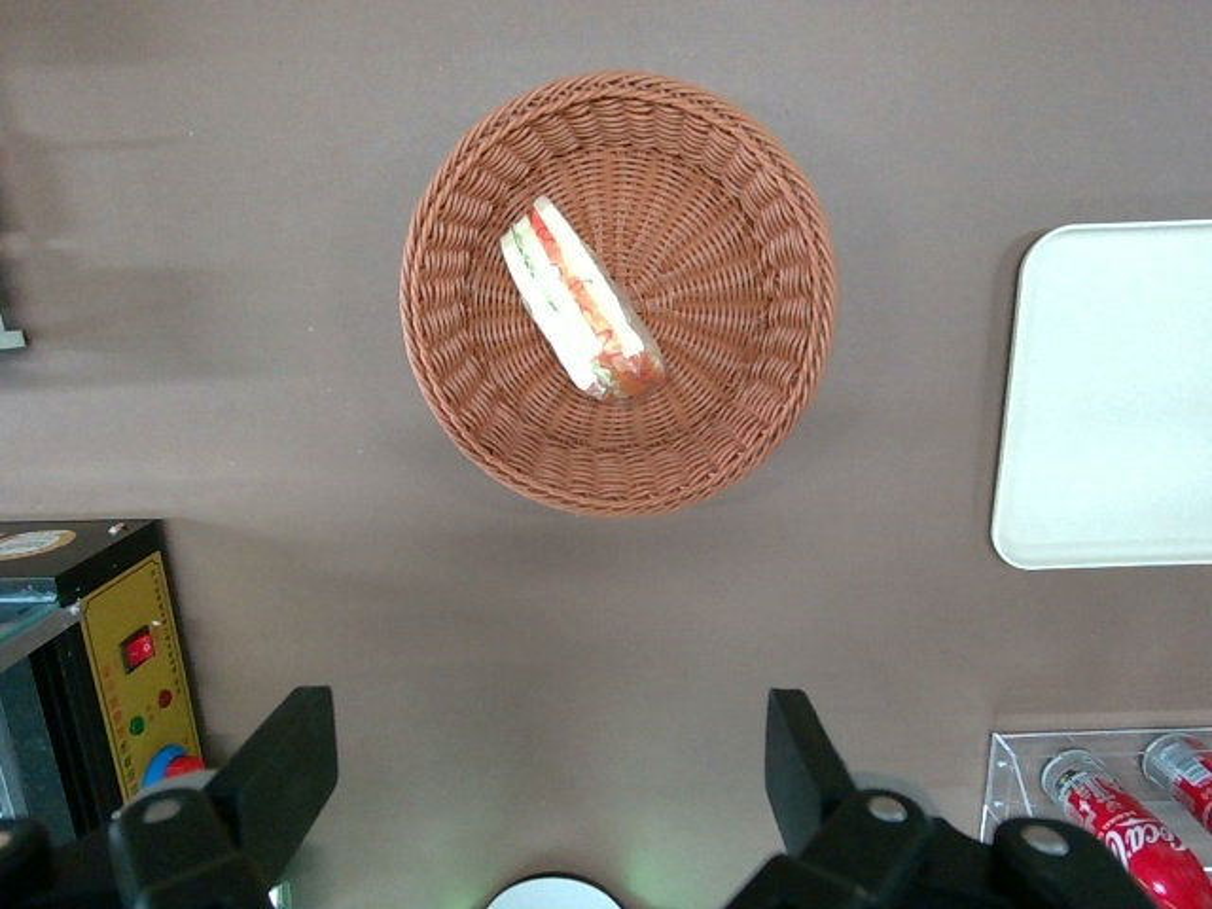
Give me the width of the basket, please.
Roughly 28.8 cm.
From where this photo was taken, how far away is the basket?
Roughly 51.4 cm.
